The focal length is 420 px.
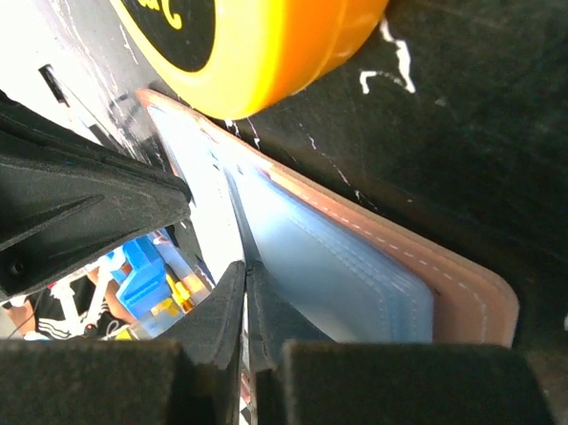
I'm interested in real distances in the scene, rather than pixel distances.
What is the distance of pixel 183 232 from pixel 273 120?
26.2cm

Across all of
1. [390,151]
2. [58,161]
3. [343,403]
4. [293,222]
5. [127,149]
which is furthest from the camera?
[127,149]

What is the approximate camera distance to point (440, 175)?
62 mm

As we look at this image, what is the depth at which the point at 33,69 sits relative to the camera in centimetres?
59.9

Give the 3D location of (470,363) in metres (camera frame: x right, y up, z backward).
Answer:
(0.015, -0.012, -0.033)

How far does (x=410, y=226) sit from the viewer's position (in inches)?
2.95

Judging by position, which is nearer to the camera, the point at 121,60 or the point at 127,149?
the point at 121,60

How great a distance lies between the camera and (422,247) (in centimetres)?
7.1

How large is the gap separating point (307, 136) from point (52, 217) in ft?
0.373

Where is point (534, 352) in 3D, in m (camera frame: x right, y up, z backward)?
(0.039, -0.022, -0.067)

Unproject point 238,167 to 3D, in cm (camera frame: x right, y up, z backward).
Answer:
(-1.3, 1.3, -11.9)

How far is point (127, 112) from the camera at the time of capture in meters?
0.235

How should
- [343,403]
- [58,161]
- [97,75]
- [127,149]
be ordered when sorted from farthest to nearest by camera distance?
[127,149], [97,75], [58,161], [343,403]

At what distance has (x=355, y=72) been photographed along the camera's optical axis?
64mm

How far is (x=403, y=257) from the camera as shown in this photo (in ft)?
0.251

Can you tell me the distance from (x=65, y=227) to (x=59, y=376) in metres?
0.147

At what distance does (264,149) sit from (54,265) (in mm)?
112

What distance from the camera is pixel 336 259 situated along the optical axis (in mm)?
93

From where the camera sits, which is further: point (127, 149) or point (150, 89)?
point (127, 149)

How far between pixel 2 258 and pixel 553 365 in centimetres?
17.4

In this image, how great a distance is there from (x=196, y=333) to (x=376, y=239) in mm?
39

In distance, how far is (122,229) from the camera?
6.63 inches

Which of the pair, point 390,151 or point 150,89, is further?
point 150,89
